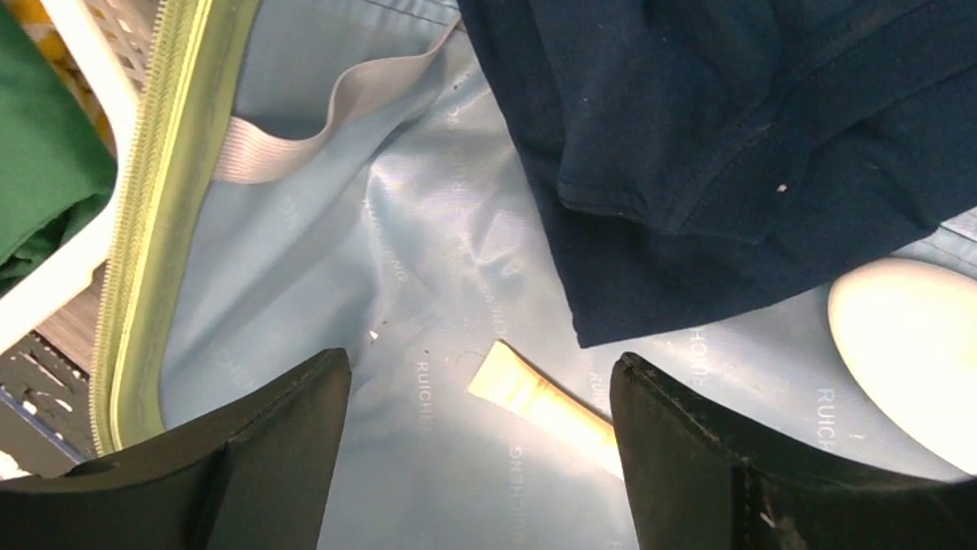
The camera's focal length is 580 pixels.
### If the image is split into two equal columns numbered 0 and 1 from the left, which holds the navy garment at [766, 113], column 1 or column 0?
column 1

### Which half of the frame is the worse place to drop a tool that must not touch the part of the navy garment at [766, 113], left or right?
right

